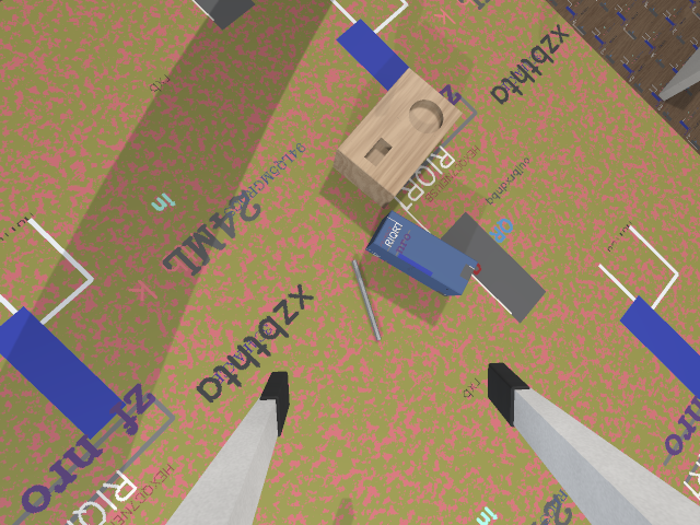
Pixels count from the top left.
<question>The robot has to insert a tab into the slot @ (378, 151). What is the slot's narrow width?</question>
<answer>1 cm</answer>
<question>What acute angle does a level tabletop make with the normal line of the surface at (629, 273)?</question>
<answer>90 deg</answer>
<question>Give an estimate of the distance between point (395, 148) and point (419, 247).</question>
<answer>8 cm</answer>
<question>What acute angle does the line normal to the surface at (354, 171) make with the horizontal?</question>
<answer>1 deg</answer>
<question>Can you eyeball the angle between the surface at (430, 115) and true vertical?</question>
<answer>89 deg</answer>
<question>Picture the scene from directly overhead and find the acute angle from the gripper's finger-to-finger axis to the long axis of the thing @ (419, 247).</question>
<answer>32 deg</answer>
